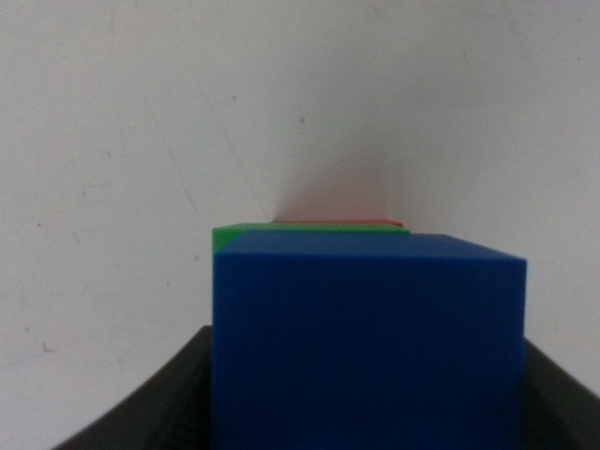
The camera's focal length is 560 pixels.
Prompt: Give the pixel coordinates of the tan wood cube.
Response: Tan wood cube not found.

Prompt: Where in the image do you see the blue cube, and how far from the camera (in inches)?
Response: 371,338, 4 in

